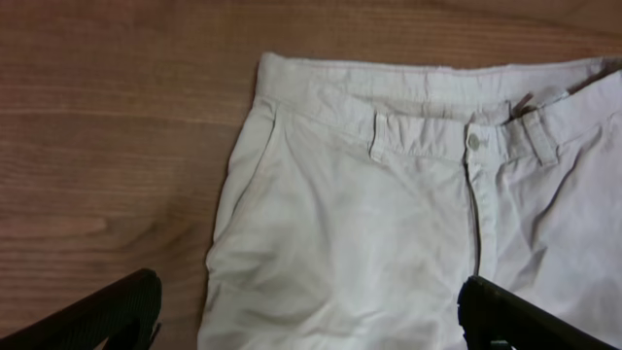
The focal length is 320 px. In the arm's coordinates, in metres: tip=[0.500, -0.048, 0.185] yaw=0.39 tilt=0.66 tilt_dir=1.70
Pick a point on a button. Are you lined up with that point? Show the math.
Button: at (473, 141)
Going straight down, the gripper lands at: (268, 250)
Gap right in the image ≈ 0.206 m
Gap up in the image ≈ 0.109 m
Image right, in the arm's axes = (cos(yaw), sin(yaw)) = (cos(0.39), sin(0.39)) = (0.925, 0.380)
Image up, in the arm's axes = (-sin(yaw), cos(yaw)) = (-0.380, 0.925)
Move = gap right × image right + gap up × image up = 0.206 × (0.925, 0.380) + 0.109 × (-0.380, 0.925) = (0.149, 0.179) m
Goal = tip + move = (0.500, -0.048) + (0.149, 0.179) = (0.649, 0.131) m
Length of the move = √(0.149² + 0.179²) = 0.233 m
Lined up (within 0.02 m)? 0.233 ≥ 0.02, so no
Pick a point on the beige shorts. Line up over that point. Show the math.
Beige shorts: at (418, 180)
Going straight down, the gripper lands at: (268, 250)
Gap right in the image ≈ 0.146 m
Gap up in the image ≈ 0.068 m
Image right, in the arm's axes = (cos(yaw), sin(yaw)) = (cos(0.39), sin(0.39)) = (0.925, 0.380)
Image up, in the arm's axes = (-sin(yaw), cos(yaw)) = (-0.380, 0.925)
Move = gap right × image right + gap up × image up = 0.146 × (0.925, 0.380) + 0.068 × (-0.380, 0.925) = (0.109, 0.118) m
Goal = tip + move = (0.500, -0.048) + (0.109, 0.118) = (0.609, 0.070) m
Length of the move = √(0.109² + 0.118²) = 0.161 m
Lined up before moving (within 0.02 m)? 0.161 ≥ 0.02, so no
